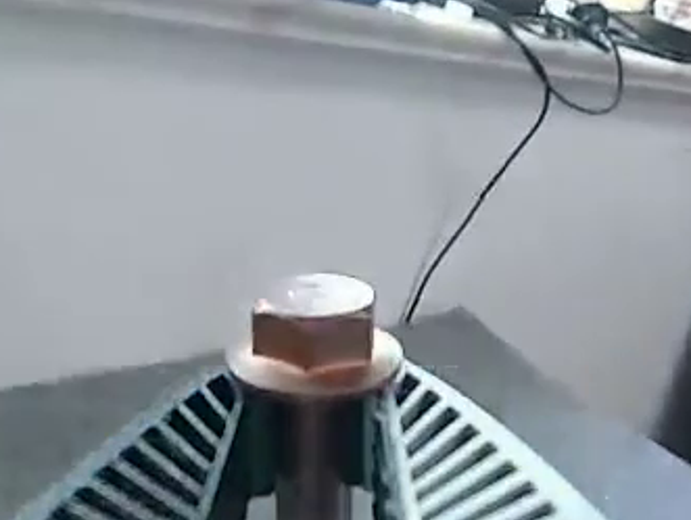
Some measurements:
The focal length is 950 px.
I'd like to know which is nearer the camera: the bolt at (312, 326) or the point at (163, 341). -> The bolt at (312, 326) is closer.
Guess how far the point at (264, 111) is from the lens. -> It's roughly 59.9 cm from the lens.
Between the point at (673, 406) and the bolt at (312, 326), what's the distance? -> 130.8 cm or so.
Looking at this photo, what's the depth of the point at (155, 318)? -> I'd estimate 60.6 cm.
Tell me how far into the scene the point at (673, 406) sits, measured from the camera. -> That's 132.2 cm.
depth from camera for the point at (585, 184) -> It's roughly 92.2 cm from the lens.
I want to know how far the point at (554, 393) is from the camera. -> Around 79.8 cm.
